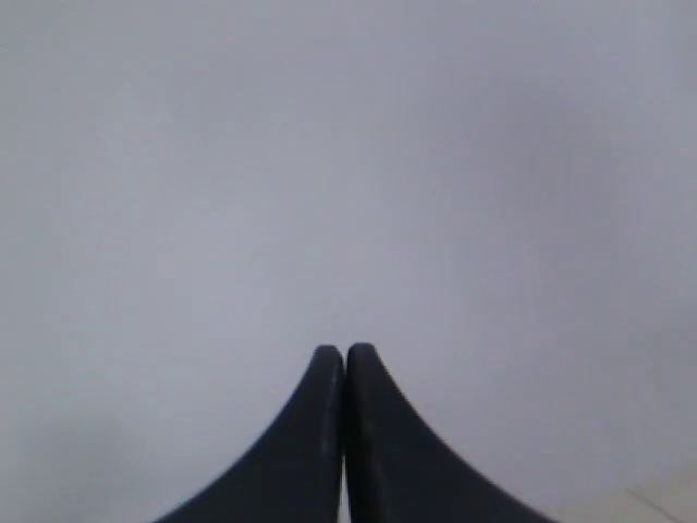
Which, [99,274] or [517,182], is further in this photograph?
[517,182]

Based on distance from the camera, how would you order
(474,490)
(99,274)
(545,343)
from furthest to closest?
(545,343) > (99,274) > (474,490)

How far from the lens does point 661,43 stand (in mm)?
565

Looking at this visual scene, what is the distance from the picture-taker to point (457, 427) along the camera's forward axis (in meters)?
0.563

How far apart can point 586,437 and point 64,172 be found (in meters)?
0.589

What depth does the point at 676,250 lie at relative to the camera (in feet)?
1.933

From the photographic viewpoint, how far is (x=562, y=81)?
1.808 feet

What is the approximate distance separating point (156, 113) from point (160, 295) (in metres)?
0.167

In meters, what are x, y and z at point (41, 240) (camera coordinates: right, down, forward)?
(-0.272, 0.001, 0.483)

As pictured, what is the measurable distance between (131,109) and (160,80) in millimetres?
37

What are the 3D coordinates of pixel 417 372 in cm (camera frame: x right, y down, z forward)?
(7.3, 13.7, 55.2)

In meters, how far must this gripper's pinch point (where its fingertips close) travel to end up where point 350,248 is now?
0.410

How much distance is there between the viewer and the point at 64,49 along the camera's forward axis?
47.2 cm

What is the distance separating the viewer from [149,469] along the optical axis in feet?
1.682

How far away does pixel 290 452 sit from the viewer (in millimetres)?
75

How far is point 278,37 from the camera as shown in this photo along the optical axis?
1.647 ft

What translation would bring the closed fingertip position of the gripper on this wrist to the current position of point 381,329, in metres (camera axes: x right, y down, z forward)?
(0.036, 0.060, 0.422)

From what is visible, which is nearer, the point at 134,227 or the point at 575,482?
the point at 134,227

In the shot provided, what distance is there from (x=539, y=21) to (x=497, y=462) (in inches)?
17.98

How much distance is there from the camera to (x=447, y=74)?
1.742 feet

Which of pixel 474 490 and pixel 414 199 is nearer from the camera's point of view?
pixel 474 490

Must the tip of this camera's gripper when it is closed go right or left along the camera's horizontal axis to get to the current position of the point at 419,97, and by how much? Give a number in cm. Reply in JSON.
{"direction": "right", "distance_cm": 7.2}

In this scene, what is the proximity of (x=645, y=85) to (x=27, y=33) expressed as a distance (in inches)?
23.44

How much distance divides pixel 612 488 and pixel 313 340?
0.378m

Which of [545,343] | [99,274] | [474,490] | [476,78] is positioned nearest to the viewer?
[474,490]

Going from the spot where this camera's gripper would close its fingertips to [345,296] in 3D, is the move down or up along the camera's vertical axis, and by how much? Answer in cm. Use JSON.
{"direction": "down", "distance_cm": 2.6}

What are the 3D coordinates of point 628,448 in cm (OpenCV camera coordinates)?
(31.1, 23.1, 59.8)
